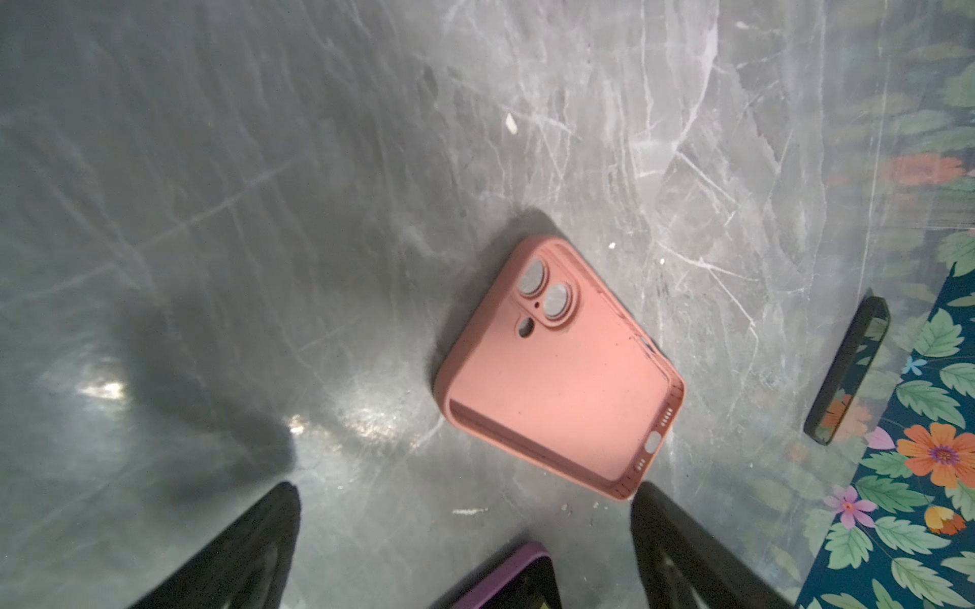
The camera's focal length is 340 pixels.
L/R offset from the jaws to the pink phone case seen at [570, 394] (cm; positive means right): 5.0
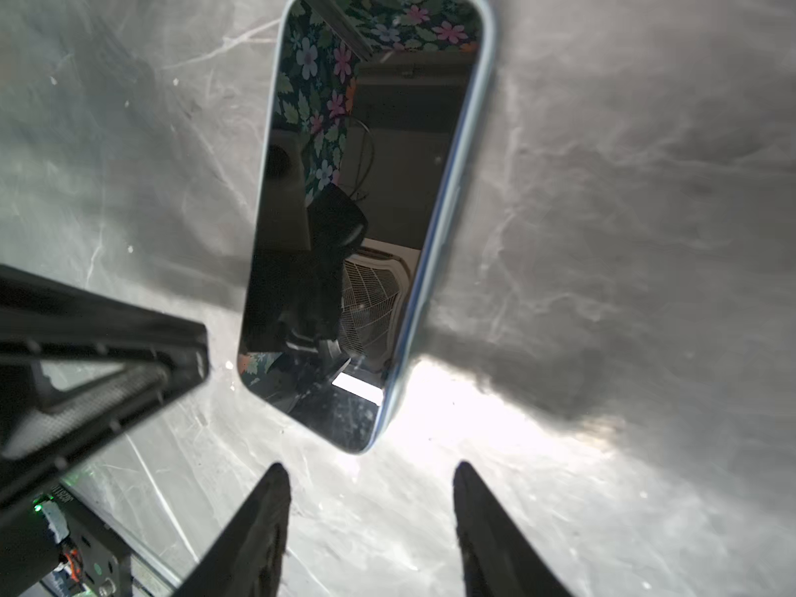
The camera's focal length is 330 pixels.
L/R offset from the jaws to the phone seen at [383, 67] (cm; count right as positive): 0.8
